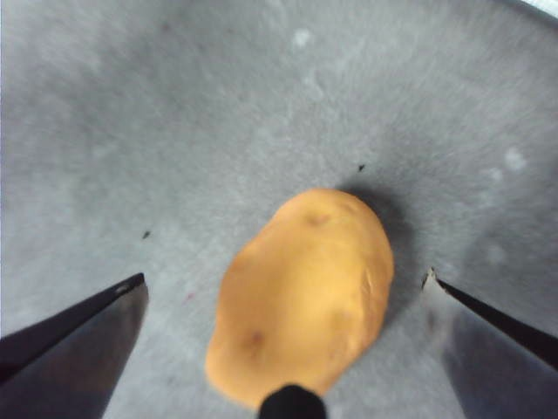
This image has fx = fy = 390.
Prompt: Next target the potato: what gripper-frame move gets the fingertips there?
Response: 0.007 m right, 0.005 m down, 0.004 m forward

